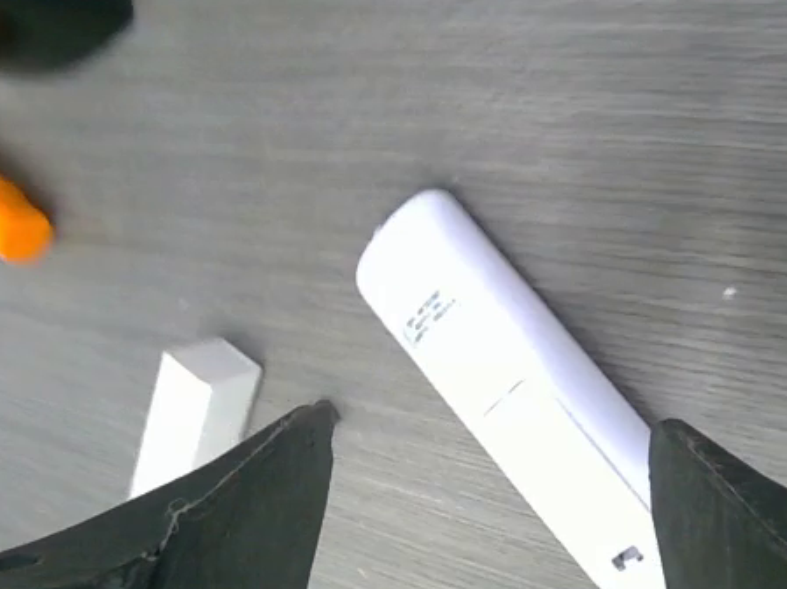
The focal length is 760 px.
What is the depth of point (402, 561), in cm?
28.9
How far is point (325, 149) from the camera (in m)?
0.266
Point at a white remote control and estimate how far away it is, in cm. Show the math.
Position in the image: (521, 384)
Opposite edges: (480, 441), (586, 355)
Size in the image = sqrt((586 - 480)^2 + (441 - 355)^2) = 136 px
Physical size ≈ 4.3 cm
Depth = focal length * physical size / size in the image = 760 * 4.3 / 136 = 24.0 cm
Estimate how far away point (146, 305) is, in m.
0.326
